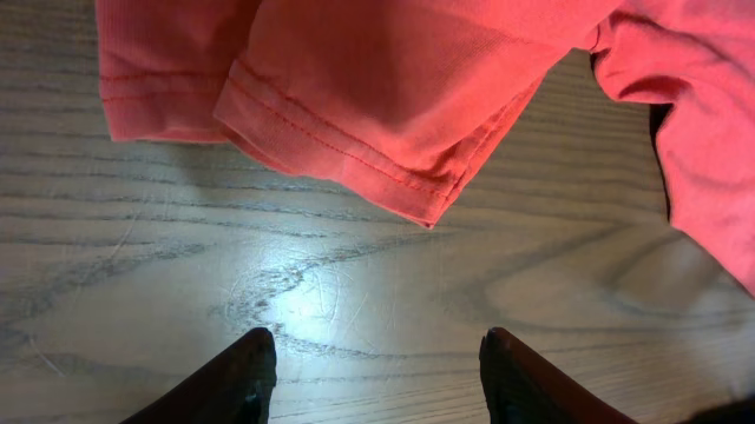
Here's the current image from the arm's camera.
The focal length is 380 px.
Along the approach axis, how far is the coral cloth at (366, 92) ahead of the jaws? Round it. about 6 centimeters
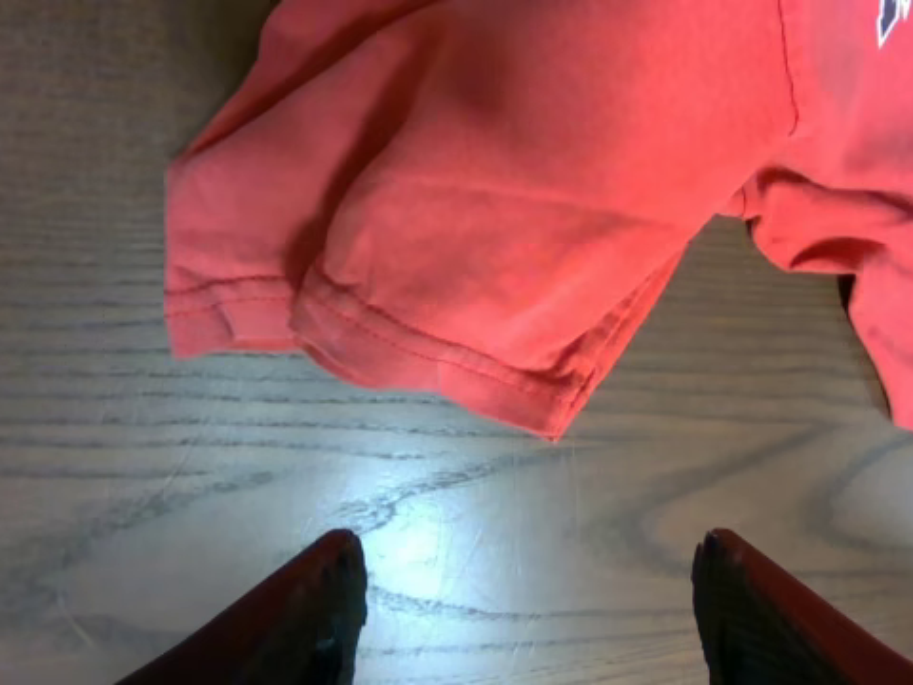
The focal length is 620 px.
Along the approach axis, how far is the coral cloth at (455, 177) ahead of the jaws? Round it. about 9 centimeters
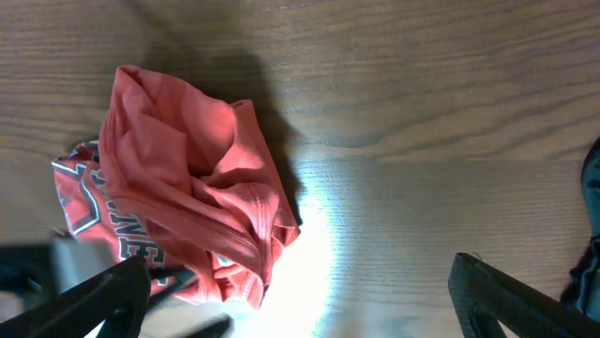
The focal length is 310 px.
Along the approach axis, how far is the coral cloth at (180, 198) ahead of the jaws? Round it. about 13 centimeters
